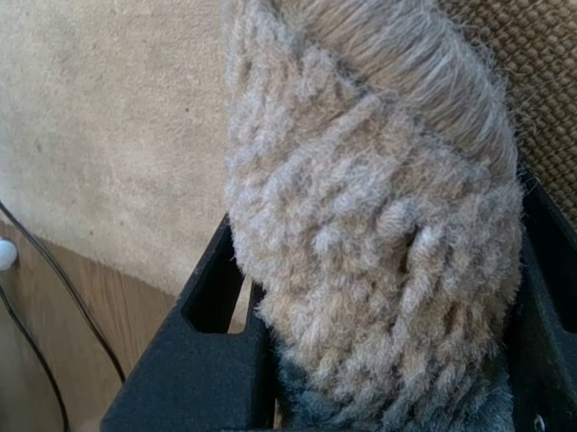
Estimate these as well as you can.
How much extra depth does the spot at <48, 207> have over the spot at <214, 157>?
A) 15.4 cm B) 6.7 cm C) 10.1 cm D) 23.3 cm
D
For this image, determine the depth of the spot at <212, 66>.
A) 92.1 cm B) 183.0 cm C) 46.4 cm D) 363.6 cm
C
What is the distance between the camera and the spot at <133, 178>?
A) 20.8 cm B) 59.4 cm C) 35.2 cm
B
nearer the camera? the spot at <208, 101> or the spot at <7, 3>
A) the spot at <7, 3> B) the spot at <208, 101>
B
